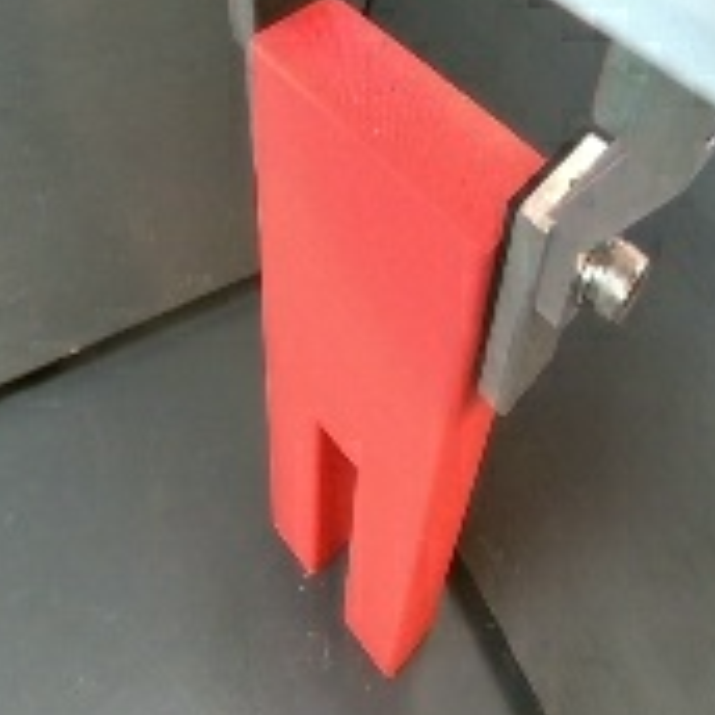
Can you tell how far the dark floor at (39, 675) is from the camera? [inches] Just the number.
8.4
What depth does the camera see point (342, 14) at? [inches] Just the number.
5.8
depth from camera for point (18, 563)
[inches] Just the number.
9.1
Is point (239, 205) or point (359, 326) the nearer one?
point (359, 326)
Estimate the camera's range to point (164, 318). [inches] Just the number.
11.5
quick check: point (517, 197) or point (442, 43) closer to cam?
point (517, 197)
